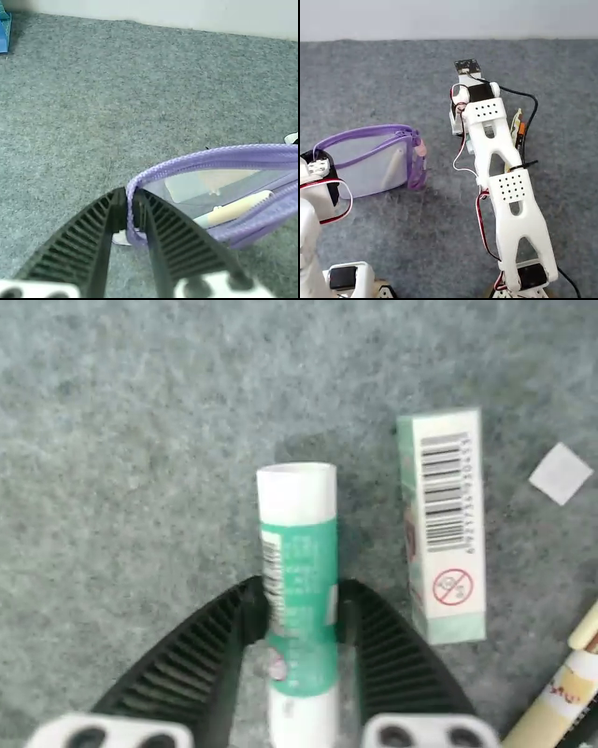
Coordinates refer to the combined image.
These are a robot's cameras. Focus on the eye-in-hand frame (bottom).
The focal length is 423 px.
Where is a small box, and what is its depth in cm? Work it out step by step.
Position in the image: (443, 524)
Endpoints: (438, 412), (453, 642)
Size in the image = √((453 - 438)² + (642 - 412)²) = 230 px
Real size ≈ 5.9 cm
Depth = focal length × real size / size in the image = 423 × 5.9 / 230 = 10.9 cm
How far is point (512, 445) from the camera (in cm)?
11.1
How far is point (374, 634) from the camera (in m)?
0.104
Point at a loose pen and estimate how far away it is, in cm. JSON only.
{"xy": [561, 691], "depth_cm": 12.4}
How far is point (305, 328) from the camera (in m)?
0.106
